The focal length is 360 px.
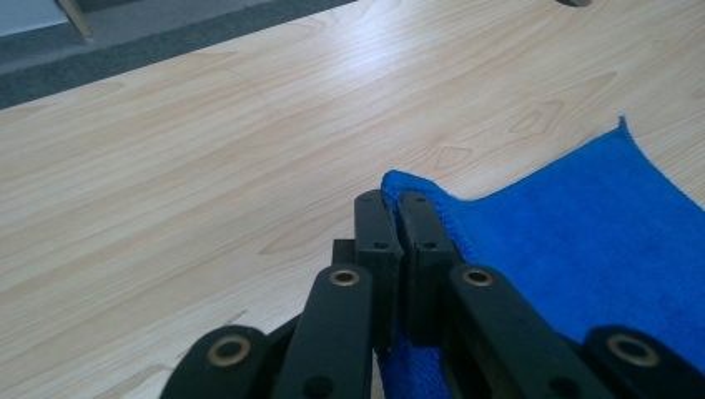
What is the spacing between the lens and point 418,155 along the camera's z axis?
0.811ft

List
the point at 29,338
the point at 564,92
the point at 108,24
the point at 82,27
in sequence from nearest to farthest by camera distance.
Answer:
the point at 29,338
the point at 564,92
the point at 82,27
the point at 108,24

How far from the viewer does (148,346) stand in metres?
0.175

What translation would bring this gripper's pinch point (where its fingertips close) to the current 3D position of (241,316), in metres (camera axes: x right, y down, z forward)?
(-0.067, 0.053, 0.072)

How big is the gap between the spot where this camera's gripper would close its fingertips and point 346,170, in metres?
0.127

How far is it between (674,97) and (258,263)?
0.355m

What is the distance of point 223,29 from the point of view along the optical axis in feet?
3.942

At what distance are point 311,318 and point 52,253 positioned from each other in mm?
207

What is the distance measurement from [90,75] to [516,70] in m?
1.210

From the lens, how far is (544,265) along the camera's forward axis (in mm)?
208

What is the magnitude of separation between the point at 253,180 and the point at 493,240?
15.1cm

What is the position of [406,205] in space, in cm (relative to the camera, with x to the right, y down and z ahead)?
(1.6, 0.2, 10.7)

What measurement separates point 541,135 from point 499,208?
0.263 feet

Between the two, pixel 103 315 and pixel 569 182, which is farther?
pixel 569 182

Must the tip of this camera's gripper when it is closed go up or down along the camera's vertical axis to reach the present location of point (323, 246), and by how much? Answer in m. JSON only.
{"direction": "down", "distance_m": 0.020}

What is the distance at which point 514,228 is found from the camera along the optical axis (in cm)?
22.0

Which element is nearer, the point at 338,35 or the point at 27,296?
the point at 27,296

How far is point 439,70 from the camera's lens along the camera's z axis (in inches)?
11.58

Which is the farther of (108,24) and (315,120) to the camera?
(108,24)

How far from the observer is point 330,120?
258mm

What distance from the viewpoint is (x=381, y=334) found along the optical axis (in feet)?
0.274

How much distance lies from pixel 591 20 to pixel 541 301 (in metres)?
0.303

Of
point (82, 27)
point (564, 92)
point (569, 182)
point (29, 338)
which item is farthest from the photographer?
point (82, 27)

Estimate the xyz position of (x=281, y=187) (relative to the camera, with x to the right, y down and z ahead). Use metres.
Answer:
(-0.045, -0.008, 0.227)

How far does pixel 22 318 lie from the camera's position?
17.8 centimetres

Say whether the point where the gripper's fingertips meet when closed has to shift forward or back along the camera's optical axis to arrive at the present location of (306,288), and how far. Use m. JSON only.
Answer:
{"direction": "forward", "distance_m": 0.082}

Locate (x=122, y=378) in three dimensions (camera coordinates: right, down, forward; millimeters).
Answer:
(-108, 84, 168)
